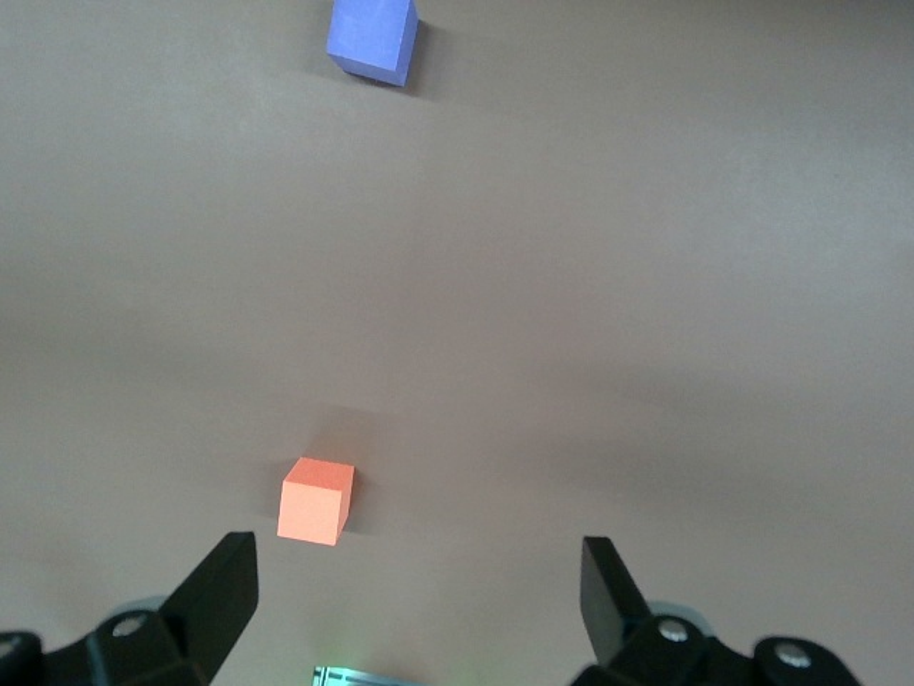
OK, so which way does the orange block at <316, 486> need to be slid to line up with the gripper, left or right in this view?
right

Is the blue block at <373, 32> down or up from the orange block at <316, 486> as it appears in the image?
up

Considering only the image, should the blue block at <373, 32> be slid left or right to align with the gripper?
right

